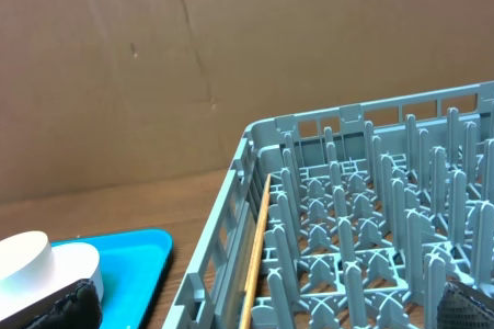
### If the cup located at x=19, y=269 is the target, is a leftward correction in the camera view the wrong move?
No.

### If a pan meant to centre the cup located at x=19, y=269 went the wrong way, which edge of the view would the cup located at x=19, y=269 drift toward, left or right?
Left.

